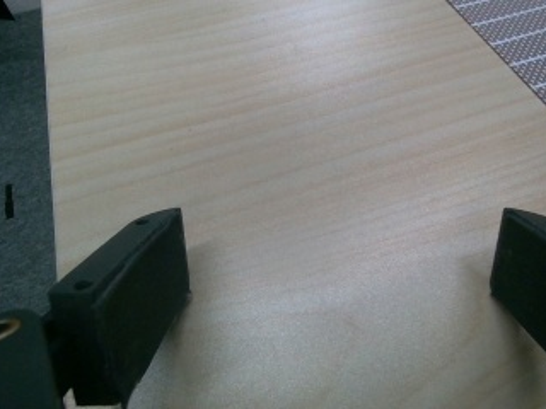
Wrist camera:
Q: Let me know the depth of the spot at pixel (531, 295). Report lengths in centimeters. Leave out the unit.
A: 7.3
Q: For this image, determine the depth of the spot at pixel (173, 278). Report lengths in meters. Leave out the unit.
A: 0.084
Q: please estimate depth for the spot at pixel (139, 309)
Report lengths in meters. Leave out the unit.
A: 0.072
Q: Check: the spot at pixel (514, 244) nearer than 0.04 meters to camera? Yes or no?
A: no
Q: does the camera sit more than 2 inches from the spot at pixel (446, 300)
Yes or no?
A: yes
